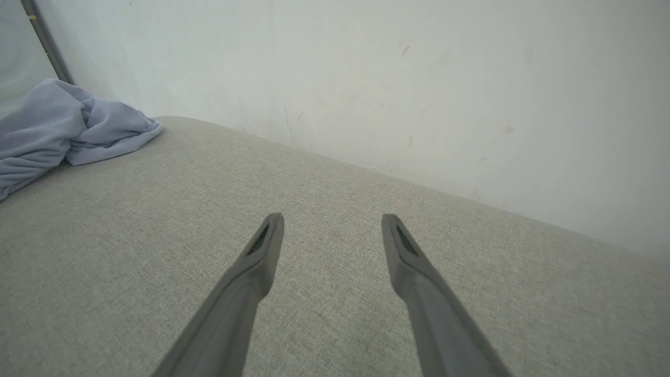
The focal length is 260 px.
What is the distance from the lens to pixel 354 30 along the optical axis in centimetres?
37.3

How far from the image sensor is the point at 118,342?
0.437 feet

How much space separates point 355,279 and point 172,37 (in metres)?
0.752

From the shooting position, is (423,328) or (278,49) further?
(278,49)

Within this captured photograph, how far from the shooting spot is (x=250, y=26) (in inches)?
18.72

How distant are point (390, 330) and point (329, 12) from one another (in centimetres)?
41.6

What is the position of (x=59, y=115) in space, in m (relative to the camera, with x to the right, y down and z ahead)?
(-0.327, -0.086, 0.294)

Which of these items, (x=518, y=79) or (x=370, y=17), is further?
(x=370, y=17)

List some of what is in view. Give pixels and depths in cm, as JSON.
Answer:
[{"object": "white wall", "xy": [419, 79], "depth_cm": 35.5}, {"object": "garment", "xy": [53, 125], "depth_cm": 28.4}]

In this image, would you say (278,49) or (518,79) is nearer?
(518,79)

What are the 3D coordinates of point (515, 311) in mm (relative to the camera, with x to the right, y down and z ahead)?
(111, 76, 154)

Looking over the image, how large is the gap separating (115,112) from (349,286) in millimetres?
367

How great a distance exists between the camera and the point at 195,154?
1.104 feet

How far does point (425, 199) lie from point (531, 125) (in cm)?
17.3

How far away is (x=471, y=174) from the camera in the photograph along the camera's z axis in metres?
0.378

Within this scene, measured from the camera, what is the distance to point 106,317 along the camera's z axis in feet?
0.474

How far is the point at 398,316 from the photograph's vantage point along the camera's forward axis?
0.149 metres

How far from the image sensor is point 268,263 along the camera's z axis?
0.281 feet
